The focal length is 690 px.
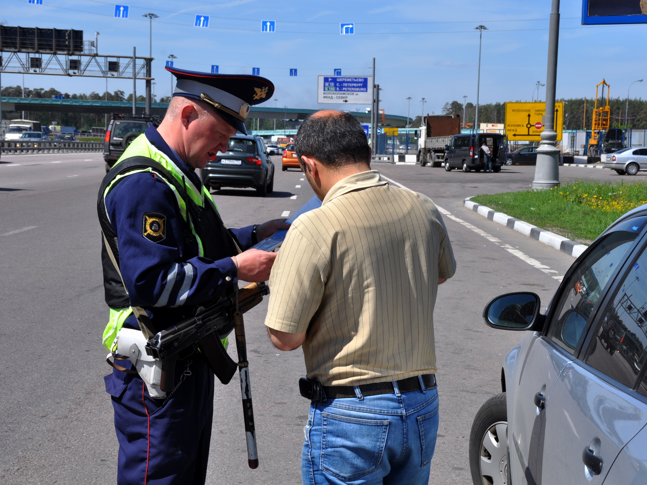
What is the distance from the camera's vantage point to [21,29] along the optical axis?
159 ft

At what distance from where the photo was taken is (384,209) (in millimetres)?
1983

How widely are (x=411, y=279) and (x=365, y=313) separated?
0.18m

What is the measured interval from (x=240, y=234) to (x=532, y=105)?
4018 cm

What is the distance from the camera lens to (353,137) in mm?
2017

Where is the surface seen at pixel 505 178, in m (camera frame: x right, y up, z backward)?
(8.55, 3.01, -32.21)

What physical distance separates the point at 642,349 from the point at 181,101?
5.28 ft

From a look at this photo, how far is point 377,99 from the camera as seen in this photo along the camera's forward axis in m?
65.3

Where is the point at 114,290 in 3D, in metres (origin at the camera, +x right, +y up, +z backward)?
(-0.68, -0.16, -2.24)

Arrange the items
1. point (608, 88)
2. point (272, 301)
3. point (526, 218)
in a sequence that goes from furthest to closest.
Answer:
point (608, 88)
point (526, 218)
point (272, 301)

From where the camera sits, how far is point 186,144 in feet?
7.67

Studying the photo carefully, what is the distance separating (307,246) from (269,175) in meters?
18.6

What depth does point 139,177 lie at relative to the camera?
6.86 feet

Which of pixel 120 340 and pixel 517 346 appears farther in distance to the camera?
pixel 517 346

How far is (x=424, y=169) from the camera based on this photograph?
4420cm

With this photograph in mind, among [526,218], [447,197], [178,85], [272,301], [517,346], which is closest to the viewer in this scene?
[272,301]

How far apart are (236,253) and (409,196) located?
715mm

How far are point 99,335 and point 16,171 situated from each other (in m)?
22.2

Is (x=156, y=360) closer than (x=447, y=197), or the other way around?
(x=156, y=360)

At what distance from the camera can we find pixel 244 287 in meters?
2.38

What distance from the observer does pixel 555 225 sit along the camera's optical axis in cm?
1295

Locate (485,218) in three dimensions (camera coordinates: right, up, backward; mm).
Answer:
(3732, 552, -15752)

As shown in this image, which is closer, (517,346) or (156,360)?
(156,360)
